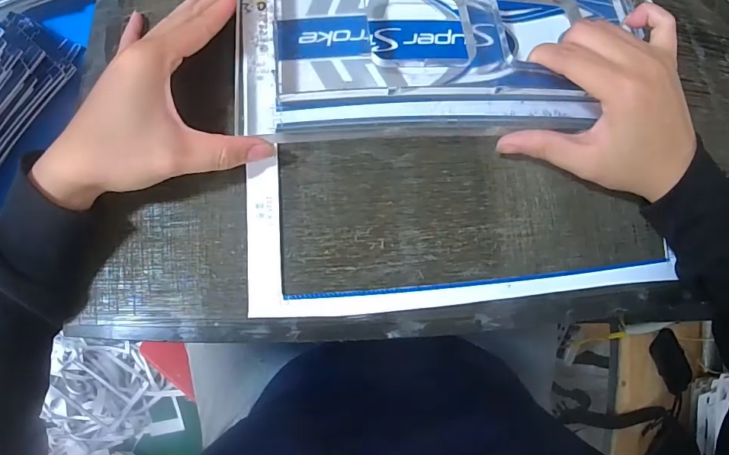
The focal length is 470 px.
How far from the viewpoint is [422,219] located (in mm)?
281

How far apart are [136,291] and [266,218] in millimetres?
91

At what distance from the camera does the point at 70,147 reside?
222 mm

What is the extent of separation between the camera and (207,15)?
0.843 feet

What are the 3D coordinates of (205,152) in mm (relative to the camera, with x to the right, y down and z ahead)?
(-86, -41, 243)

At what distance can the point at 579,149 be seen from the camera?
260 millimetres

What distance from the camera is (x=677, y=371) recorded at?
0.599 m

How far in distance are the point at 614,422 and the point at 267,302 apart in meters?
0.627

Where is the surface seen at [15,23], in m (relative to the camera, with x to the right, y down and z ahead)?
(-0.286, -0.178, 0.287)

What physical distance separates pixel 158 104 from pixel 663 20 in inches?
11.84

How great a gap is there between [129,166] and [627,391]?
0.711 m

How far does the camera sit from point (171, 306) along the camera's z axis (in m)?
0.258

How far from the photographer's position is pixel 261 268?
0.876ft

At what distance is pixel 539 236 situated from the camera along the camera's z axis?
284 millimetres

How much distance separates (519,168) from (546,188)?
2.2 centimetres

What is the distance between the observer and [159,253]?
10.35 inches

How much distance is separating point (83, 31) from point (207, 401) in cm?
43.4

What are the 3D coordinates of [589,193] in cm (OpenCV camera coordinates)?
(15.4, -2.3, 29.2)
